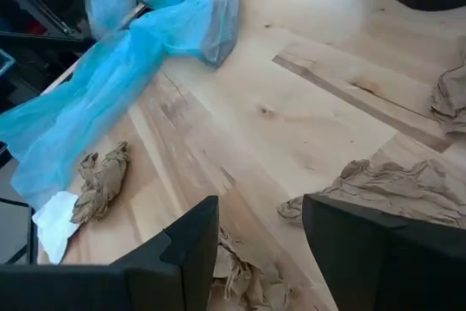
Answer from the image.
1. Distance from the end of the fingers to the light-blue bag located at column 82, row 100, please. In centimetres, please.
43.4 cm.
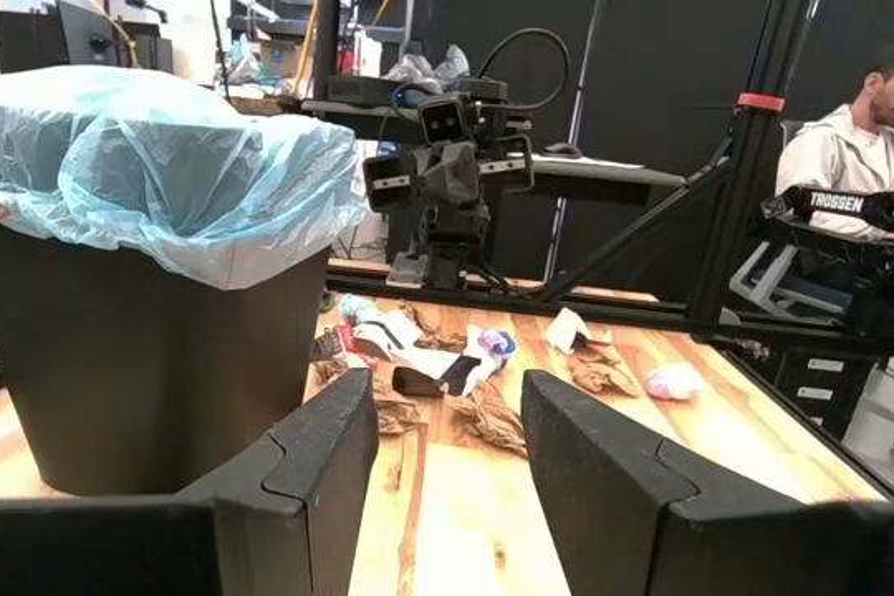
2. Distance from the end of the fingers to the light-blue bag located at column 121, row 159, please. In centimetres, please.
19.7 cm.
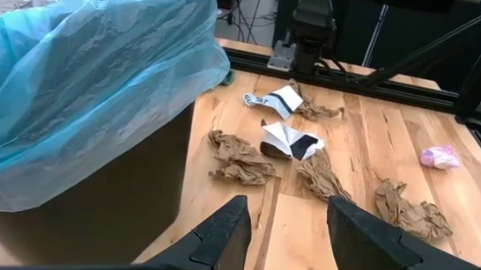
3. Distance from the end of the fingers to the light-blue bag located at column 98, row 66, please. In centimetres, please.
11.4 cm.
